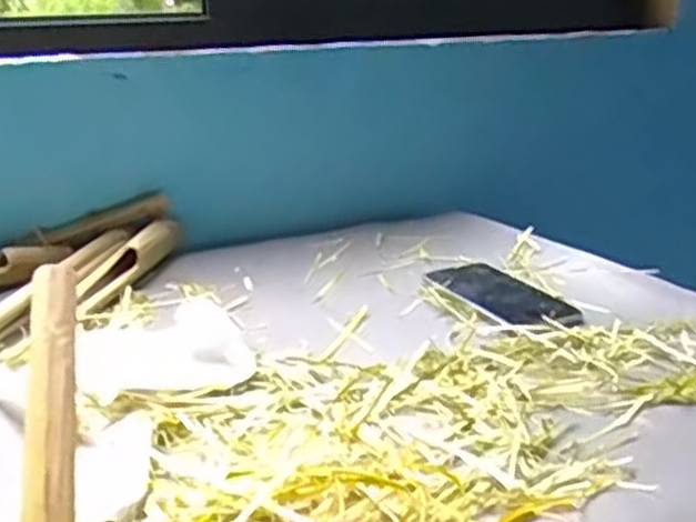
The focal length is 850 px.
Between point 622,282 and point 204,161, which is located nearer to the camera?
point 622,282

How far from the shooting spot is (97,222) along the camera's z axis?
0.917 metres

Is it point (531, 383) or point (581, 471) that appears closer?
point (581, 471)

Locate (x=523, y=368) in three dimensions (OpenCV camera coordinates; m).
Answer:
(0.130, 0.080, 0.626)

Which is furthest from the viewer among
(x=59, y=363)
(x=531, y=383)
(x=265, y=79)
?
(x=265, y=79)

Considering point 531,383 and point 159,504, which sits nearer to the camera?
point 159,504

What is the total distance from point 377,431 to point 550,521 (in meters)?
0.134

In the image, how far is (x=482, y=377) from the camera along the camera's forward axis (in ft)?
1.994

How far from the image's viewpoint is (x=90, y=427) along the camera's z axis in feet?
1.858

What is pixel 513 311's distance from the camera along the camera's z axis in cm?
73.3

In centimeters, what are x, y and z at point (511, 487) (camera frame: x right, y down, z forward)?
(9.3, 12.9, 48.0)

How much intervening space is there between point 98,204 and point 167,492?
51.1 centimetres

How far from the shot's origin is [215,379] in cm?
62.6

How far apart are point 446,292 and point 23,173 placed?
1.460 ft

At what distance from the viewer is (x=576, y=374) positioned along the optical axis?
62.3 centimetres

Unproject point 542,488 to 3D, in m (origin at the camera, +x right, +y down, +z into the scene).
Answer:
(0.111, 0.129, 0.480)

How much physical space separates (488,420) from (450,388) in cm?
4.9

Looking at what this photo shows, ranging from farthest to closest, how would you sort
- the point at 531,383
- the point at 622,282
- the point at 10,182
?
the point at 10,182, the point at 622,282, the point at 531,383

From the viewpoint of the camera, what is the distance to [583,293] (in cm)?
79.0

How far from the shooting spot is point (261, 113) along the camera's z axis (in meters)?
1.036

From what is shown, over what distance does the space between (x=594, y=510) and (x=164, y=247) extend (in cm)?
56.5

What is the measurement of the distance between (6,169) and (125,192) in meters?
0.124

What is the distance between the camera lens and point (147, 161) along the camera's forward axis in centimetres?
94.6
